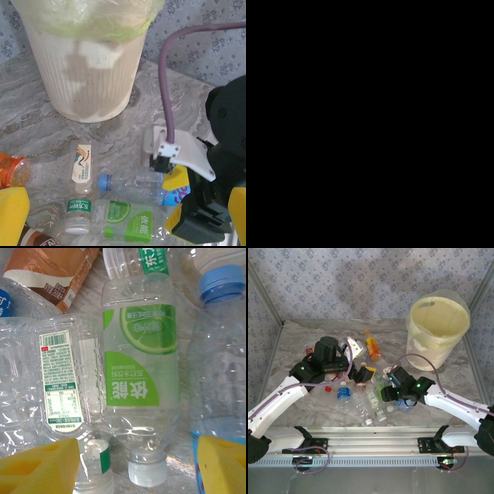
Distance between end-effector fingertips and the brown-labelled bottle located at (48, 271)? Tell me briefly.

Approximately 151mm.

